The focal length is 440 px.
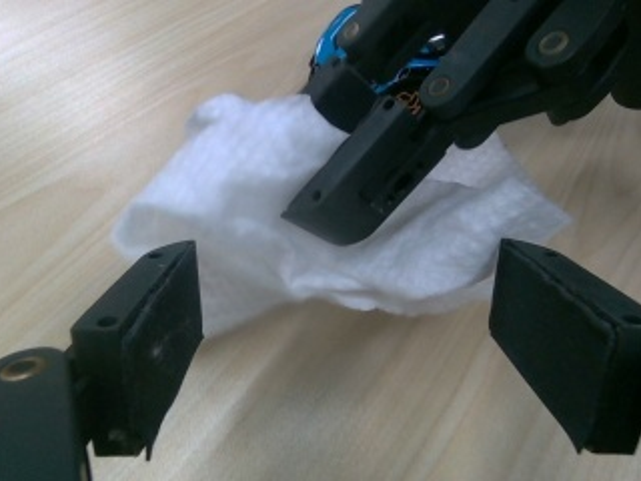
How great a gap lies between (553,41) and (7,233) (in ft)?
0.611

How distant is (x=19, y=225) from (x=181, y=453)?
0.363 ft

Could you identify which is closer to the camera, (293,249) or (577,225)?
(293,249)

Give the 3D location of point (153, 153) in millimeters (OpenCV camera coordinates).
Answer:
(-74, -38, 188)

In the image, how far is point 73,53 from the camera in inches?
9.01

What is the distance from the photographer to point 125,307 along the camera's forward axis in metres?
0.063

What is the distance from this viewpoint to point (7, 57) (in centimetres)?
22.4

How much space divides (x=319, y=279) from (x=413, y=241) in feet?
0.076

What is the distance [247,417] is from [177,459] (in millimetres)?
22

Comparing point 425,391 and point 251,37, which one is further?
point 251,37

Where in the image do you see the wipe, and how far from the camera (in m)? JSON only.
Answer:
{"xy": [251, 189], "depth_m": 0.093}

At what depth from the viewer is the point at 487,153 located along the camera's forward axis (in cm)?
11.1

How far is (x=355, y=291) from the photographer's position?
0.096 m

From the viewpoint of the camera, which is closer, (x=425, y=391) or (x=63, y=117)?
(x=425, y=391)

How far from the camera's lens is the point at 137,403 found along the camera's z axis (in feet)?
0.201

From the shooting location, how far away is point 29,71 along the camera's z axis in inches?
8.59

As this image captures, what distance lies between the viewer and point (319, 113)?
101 mm

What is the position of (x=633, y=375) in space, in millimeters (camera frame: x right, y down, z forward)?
(45, 20, 64)
